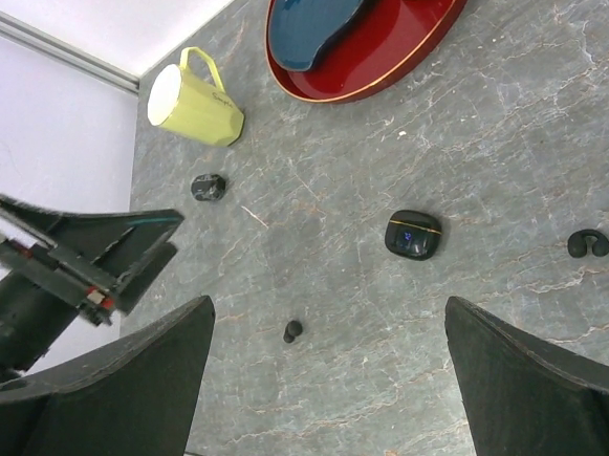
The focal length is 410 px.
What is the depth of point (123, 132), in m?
0.894
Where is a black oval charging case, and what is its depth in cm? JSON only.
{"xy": [413, 232], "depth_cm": 37.2}
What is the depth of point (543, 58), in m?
0.346
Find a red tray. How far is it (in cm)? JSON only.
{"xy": [396, 33], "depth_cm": 44.2}
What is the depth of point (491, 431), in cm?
10.7
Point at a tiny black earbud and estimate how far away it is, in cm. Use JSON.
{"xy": [579, 238], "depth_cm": 30.0}
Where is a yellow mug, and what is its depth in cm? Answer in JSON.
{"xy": [190, 107], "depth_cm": 52.0}
